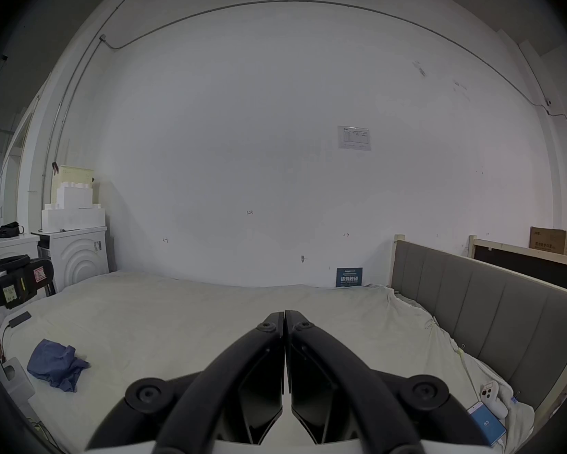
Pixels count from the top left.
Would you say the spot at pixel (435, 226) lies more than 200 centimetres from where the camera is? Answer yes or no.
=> no
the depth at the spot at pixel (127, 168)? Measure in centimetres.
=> 123.0 centimetres
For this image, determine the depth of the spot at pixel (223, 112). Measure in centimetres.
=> 116.5 centimetres
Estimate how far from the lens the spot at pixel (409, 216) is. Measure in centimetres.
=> 115.6 centimetres
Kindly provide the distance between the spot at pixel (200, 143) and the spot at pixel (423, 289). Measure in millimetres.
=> 1563 millimetres
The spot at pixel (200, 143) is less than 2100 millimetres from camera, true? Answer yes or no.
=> yes
